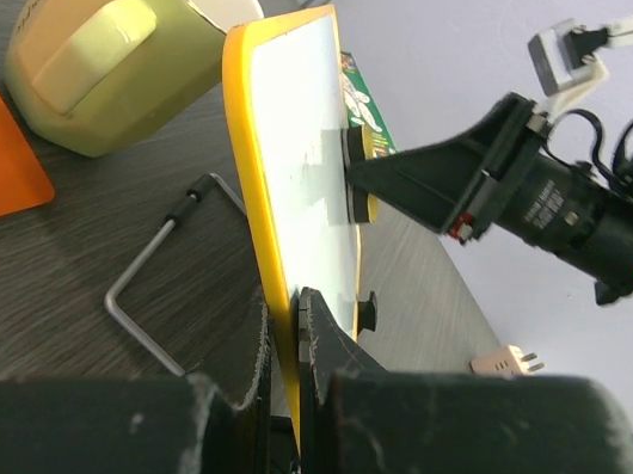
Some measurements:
The depth of the spot at <88, 346> is 19.8 cm.
When the spot at <382, 173> and the cream mug at pixel <121, 45> are compared by distance to the camera, the closer is the cream mug at pixel <121, 45>.
The camera is separated from the spot at <534, 205> by 30.4 cm.
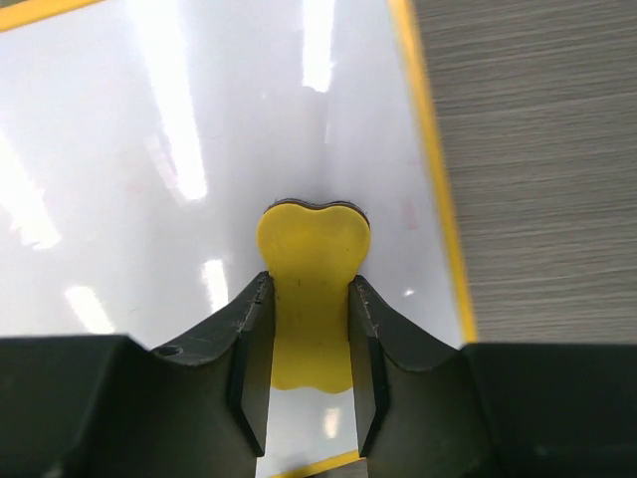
The depth of the yellow eraser at pixel <312, 239> is 12.6 cm.
When the spot at <218, 360> and the spot at <592, 136> are compared by distance to the camera, the closer is the spot at <218, 360>.
The camera is separated from the spot at <480, 190> by 21.5 cm.
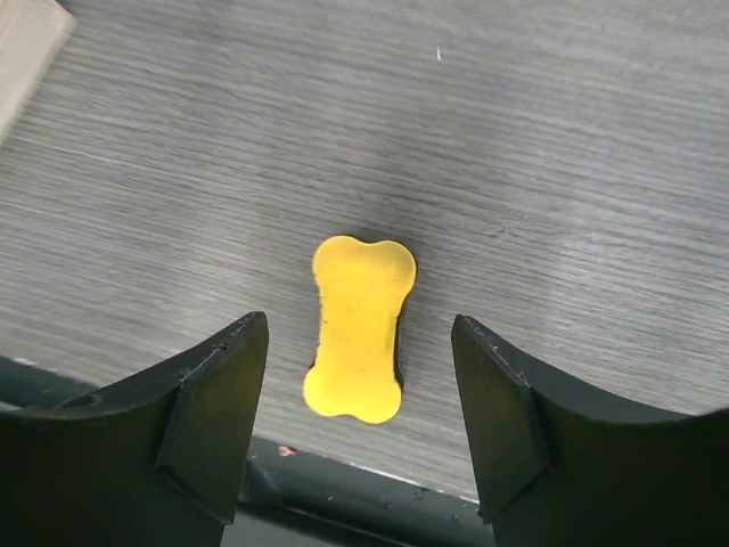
The depth of the spot at <269, 116> is 17.8 cm.
When the spot at <403, 91> and the spot at <68, 340> are compared by distance to the camera, the closer is the spot at <403, 91>.
The camera is separated from the untouched yellow eraser at pixel <362, 286> by 16.8 cm.
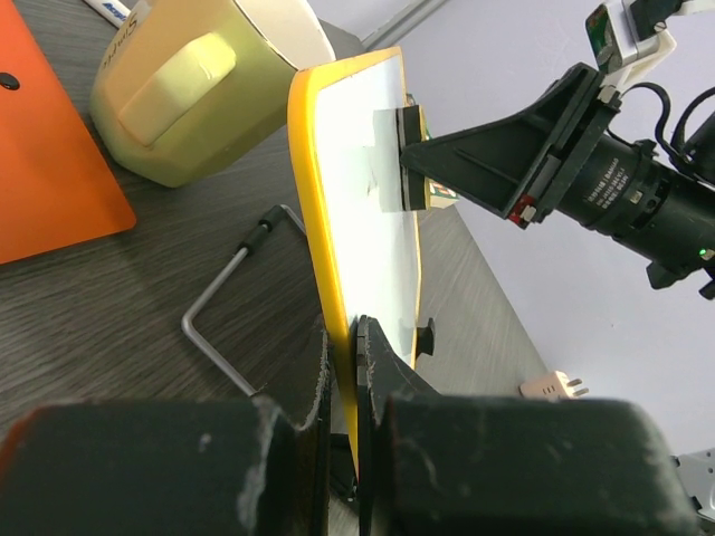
The depth of the spot at <345, 225> is 13.7 cm.
When the eraser at pixel <412, 124> and the spot at <439, 279> are compared by distance to the camera, the closer is the eraser at pixel <412, 124>.
The camera is separated from the spot at <543, 150> by 26.5 cm.
